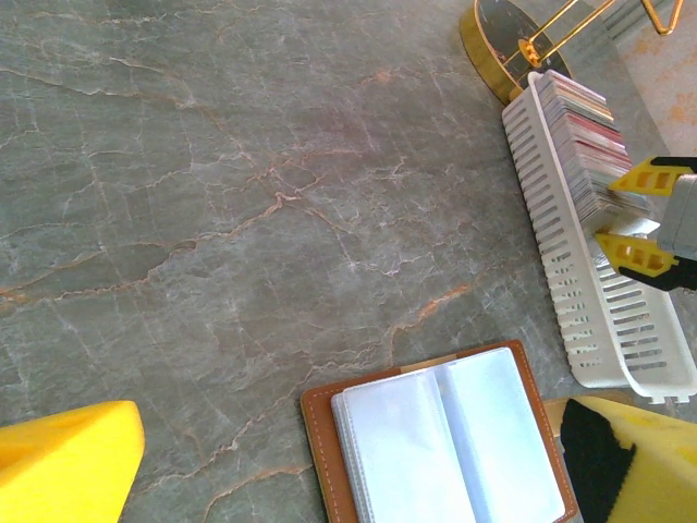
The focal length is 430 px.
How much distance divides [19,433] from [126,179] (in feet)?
0.442

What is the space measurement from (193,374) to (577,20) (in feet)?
2.464

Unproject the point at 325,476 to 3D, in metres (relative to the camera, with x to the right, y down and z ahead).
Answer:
(-0.008, 0.089, 0.177)

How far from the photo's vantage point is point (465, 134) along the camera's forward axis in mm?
349

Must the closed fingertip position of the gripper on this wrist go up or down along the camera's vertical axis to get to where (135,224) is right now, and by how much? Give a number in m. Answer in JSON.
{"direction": "up", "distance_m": 0.051}

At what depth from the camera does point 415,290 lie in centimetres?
25.3

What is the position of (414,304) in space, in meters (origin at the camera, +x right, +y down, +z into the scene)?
(0.041, 0.024, 0.249)

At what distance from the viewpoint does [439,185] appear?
304mm

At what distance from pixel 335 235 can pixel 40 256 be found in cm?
13.5

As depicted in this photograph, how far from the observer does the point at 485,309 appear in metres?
0.280

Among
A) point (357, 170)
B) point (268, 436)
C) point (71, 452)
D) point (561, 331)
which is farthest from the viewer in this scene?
point (561, 331)

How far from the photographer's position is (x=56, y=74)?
7.41 inches

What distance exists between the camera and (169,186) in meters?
0.197

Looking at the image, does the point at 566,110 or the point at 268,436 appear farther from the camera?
the point at 566,110

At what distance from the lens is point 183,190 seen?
0.200 m

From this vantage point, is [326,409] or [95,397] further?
[326,409]

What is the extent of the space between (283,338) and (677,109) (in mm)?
788

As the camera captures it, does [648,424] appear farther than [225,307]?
No

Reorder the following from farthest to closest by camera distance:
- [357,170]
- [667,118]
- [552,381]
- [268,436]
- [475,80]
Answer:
1. [667,118]
2. [475,80]
3. [552,381]
4. [357,170]
5. [268,436]

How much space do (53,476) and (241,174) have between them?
0.170m

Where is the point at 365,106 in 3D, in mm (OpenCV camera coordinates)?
(15, -107, 294)

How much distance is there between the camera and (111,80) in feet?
0.661

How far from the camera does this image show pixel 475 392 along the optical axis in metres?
0.236

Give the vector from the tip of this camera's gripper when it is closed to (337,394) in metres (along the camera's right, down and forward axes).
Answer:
(-0.004, 0.024, 0.095)

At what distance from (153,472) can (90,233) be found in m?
0.095

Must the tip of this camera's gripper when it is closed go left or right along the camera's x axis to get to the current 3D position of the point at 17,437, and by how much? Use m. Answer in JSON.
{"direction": "left", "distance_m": 0.059}

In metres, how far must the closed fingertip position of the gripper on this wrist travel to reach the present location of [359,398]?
0.102
